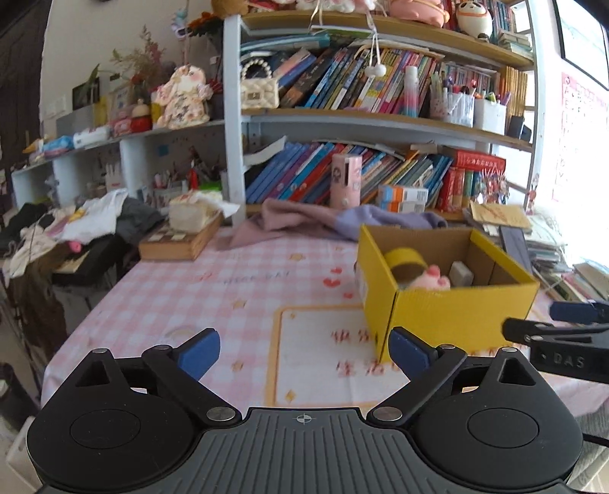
Operator: Is point (443, 293) in front of point (190, 434), as seen from the camera?
Robot: no
Operator: What's the range from the camera to point (522, 395) (millimeters)? Reply in plain English.
Robot: Depth: 54 millimetres.
Operator: I need to know if point (136, 288) is closer than 200 millimetres to the camera.
Robot: no
Operator: What depth would a depth sensor at the camera report for point (135, 155) (millimeters)? Reply in plain English.
Robot: Approximately 815 millimetres.
Operator: If you measured from the camera, would point (448, 305) or point (400, 451) be closer? Reply in plain English.
Robot: That's point (400, 451).
